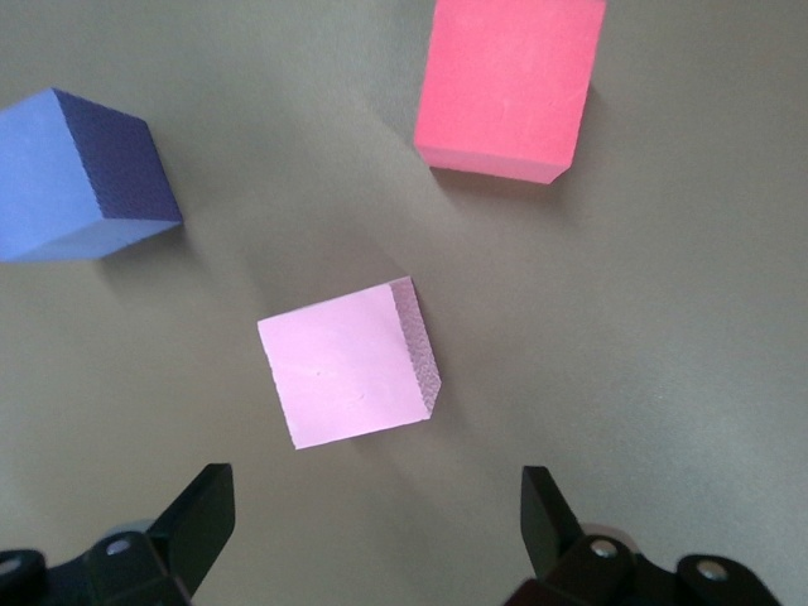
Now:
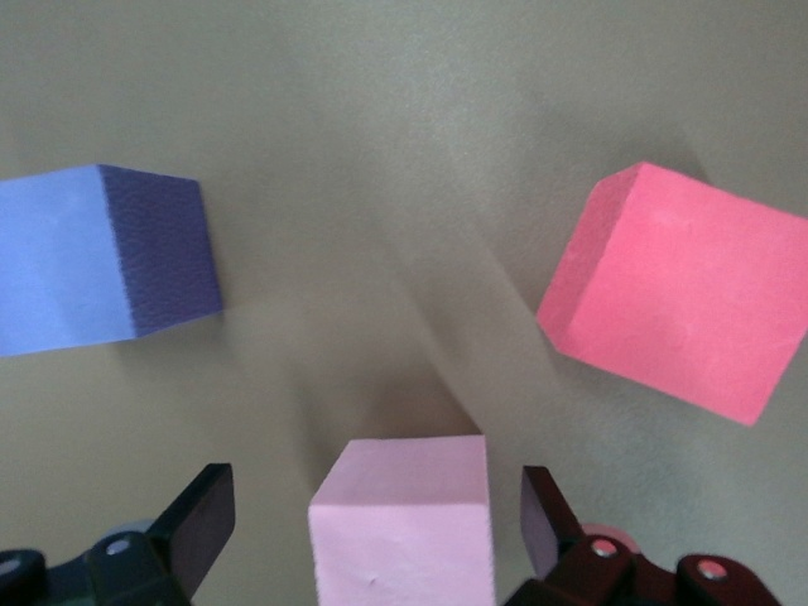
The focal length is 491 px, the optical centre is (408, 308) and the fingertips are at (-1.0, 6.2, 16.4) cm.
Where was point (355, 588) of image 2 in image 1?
[307, 384]
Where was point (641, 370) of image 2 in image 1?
[479, 142]
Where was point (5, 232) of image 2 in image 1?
out of view
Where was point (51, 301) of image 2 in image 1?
[35, 205]
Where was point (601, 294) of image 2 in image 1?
[435, 90]
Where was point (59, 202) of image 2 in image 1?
[29, 124]
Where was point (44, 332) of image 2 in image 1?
[35, 230]
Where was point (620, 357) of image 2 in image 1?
[460, 136]
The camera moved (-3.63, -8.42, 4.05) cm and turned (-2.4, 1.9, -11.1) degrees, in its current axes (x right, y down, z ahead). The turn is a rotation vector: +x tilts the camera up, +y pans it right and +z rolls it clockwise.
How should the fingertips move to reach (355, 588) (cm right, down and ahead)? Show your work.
Match in image 1: (307, 384)
Lens distortion: small
With the camera's turn undone = (307, 384) rotated by (2.4, -1.9, 11.1) degrees = (280, 341)
Parallax in y = 341 − 588 = -247 px
Pixels from centre = 341 − 308 = 33 px
Depth = (focal length × move down − pixels from centre × move ahead) ÷ parallax = (491 × (-8.42) − 33 × 4.05) ÷ (-247) = (-4134.22 − 133.65) ÷ (-247) = -4267.87 ÷ (-247) = 17.3 cm
Right of the camera = (x − centre x) × depth ÷ focal length = (355 − 408) × 17.3 ÷ 491 = -1.9 cm
Down from the camera = (y − centre y) × depth ÷ focal length = (588 − 308) × 17.3 ÷ 491 = 9.9 cm
Offset = (right, down, depth) − fingertips = (-1.9, 9.9, 17.3) − (-1.0, 6.2, 16.4) = (-0.9, 3.7, 0.9) cm
Would the fingertips close on that exact spot? no
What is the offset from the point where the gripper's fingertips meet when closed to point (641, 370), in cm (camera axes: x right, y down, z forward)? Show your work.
Match in image 1: (479, 142)
Lens distortion: small
With the camera's turn undone = (479, 142) rotated by (2.4, -1.9, 11.1) degrees = (496, 135)
Parallax in y = 135 − 370 = -235 px
Pixels from centre = 135 − 308 = -173 px
Depth = (focal length × move down − pixels from centre × move ahead) ÷ parallax = (491 × (-8.42) − (-173) × 4.05) ÷ (-235) = (-4134.22 − (-700.65)) ÷ (-235) = -3433.57 ÷ (-235) = 14.6 cm
Right of the camera = (x − centre x) × depth ÷ focal length = (641 − 408) × 14.6 ÷ 491 = 6.9 cm
Down from the camera = (y − centre y) × depth ÷ focal length = (370 − 308) × 14.6 ÷ 491 = 1.8 cm
Offset = (right, down, depth) − fingertips = (6.9, 1.8, 14.6) − (-1.0, 6.2, 16.4) = (7.9, -4.4, -1.8) cm
Would the fingertips close on that exact spot? no
